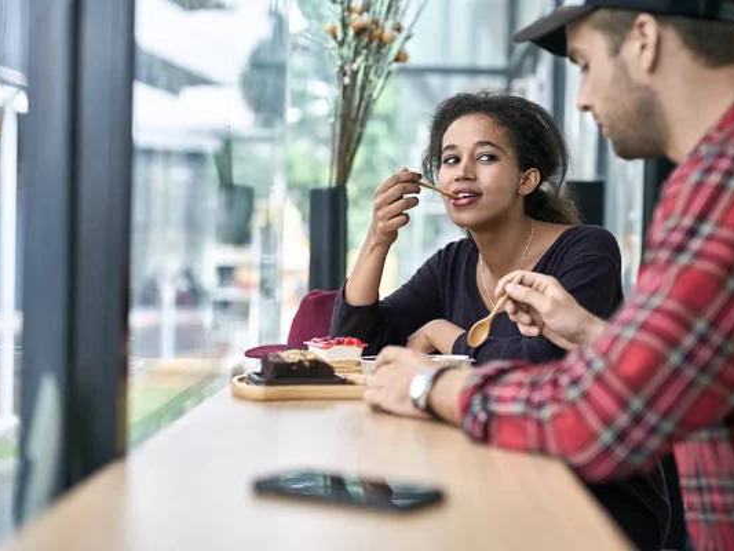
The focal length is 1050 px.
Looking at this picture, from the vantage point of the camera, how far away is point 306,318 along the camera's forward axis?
8.91 ft

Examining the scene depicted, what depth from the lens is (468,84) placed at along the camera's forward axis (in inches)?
285

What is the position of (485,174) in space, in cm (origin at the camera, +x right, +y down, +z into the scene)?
(29, -25, 256)

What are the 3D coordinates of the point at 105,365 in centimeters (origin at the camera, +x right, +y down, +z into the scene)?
(-31, 11, 124)

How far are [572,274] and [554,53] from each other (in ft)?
2.72

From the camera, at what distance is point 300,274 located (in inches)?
230

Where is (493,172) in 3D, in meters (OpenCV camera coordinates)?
(0.31, -0.25, 2.56)

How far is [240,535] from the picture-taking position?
90 centimetres

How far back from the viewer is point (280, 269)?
5.30 m

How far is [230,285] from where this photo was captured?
3.43 meters

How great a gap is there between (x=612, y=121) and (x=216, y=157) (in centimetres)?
196

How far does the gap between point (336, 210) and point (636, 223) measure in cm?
142

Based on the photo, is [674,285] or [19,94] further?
[19,94]

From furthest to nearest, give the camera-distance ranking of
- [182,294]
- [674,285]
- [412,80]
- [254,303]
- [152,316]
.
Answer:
[412,80] > [254,303] > [182,294] > [152,316] > [674,285]

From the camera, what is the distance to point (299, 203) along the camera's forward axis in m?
5.96

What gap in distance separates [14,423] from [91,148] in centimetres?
41

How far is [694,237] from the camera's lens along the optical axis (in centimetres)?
112

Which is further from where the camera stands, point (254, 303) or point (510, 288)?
point (254, 303)

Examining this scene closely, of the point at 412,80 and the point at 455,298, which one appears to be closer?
the point at 455,298

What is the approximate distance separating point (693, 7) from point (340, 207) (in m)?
2.39

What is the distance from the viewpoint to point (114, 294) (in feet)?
4.08

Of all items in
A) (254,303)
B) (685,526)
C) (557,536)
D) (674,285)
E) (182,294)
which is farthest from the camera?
(254,303)

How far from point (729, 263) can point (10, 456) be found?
1.00m
